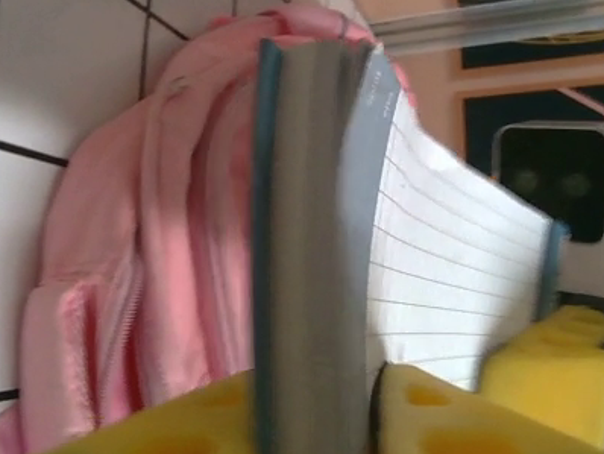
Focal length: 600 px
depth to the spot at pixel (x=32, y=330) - 244 mm.
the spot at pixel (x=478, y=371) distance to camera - 145 mm.
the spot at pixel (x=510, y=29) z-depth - 811 mm.
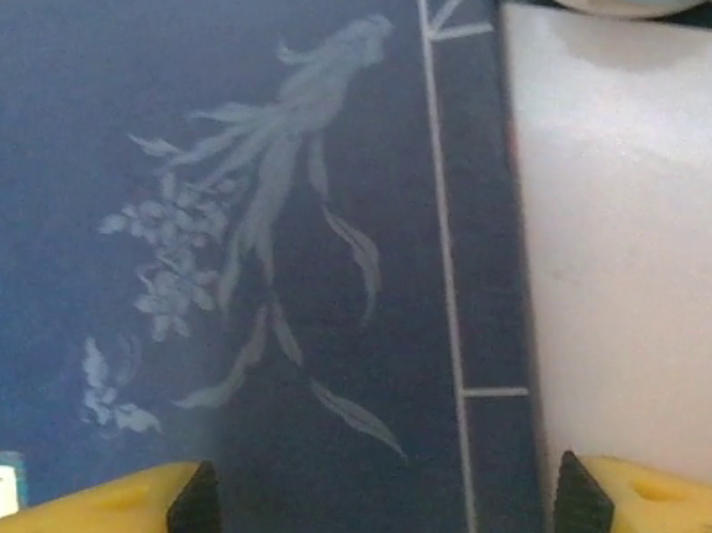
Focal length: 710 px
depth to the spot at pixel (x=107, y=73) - 111 mm.
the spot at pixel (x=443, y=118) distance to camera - 96 mm.
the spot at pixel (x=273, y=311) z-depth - 105 mm.
